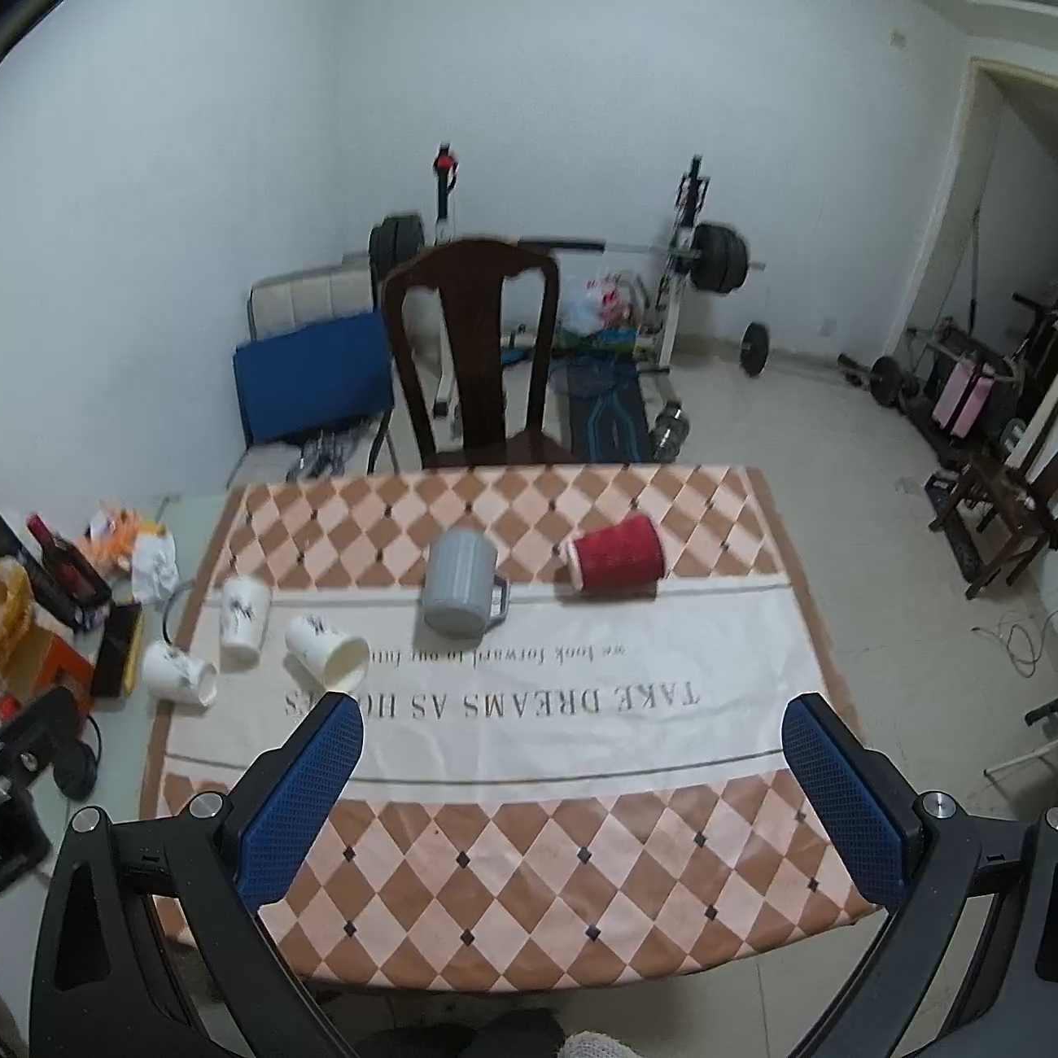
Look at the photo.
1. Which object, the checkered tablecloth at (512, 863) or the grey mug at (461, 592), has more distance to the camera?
grey mug
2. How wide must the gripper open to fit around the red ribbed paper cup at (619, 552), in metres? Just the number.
0.081
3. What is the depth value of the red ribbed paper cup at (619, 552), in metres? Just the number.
0.623
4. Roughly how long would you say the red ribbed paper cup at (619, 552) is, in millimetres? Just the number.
120
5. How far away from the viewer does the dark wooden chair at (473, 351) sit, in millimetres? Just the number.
1138
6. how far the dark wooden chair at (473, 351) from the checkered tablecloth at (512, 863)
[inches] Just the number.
42.6
